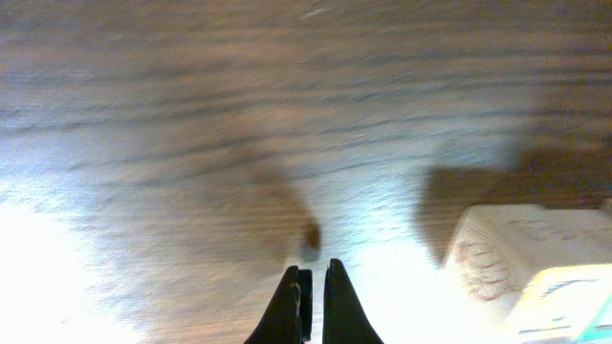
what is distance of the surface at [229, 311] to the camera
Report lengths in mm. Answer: 104 mm
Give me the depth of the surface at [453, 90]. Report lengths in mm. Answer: 84 mm
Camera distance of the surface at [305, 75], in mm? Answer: 76 mm
